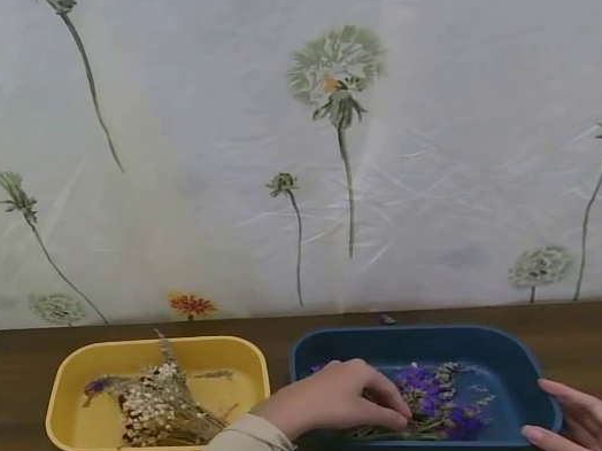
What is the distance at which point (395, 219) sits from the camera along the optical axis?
2.211ft

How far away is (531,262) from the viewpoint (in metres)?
0.77

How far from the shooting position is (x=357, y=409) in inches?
20.11

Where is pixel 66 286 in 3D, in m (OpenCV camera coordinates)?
(-0.299, 0.084, 0.692)

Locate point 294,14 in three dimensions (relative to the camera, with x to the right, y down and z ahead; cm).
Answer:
(-0.9, -19.5, 52.3)

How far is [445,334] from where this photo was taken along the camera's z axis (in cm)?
69.9

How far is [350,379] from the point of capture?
1.709 ft

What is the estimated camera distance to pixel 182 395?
58.8 cm

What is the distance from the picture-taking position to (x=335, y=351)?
28.77 inches

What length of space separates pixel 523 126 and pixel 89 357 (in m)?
0.53

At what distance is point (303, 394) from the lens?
1.595 ft

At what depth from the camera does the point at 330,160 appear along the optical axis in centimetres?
63.1

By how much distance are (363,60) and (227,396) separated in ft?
1.35

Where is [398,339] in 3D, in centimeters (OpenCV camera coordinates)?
(11.3, 15.1, 71.4)
